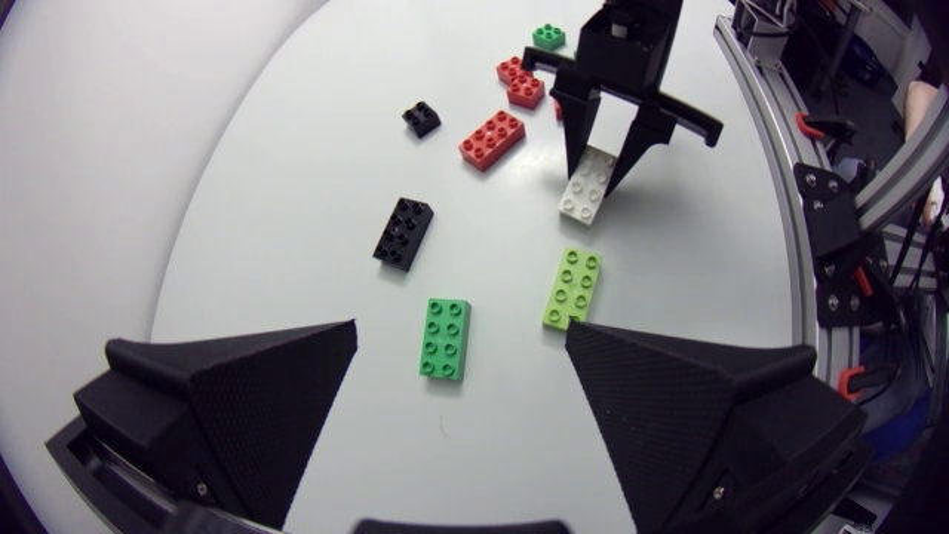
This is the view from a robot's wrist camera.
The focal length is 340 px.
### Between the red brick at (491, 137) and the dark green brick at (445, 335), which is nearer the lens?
the dark green brick

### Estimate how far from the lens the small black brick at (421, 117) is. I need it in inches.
approximately 13.8 in

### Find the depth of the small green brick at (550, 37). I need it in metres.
approximately 0.357 m

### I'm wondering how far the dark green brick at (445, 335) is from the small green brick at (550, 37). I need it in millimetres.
approximately 366 mm

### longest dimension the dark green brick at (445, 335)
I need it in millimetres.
approximately 64 mm

